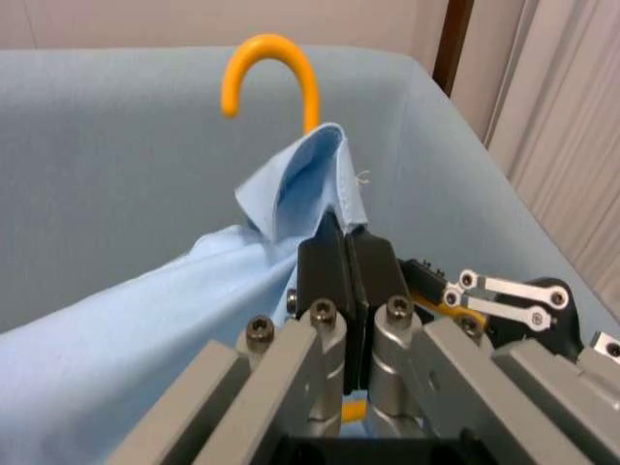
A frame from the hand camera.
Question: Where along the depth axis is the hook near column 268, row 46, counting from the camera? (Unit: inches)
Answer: 7.0 inches

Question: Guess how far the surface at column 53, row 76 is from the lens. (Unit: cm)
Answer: 39.2 centimeters

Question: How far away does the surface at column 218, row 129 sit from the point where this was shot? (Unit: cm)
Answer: 47.3 centimeters

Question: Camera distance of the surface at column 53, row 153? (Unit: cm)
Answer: 39.0 centimeters

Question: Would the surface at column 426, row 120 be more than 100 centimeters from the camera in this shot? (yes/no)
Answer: no

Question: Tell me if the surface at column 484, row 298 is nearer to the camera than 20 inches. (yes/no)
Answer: yes

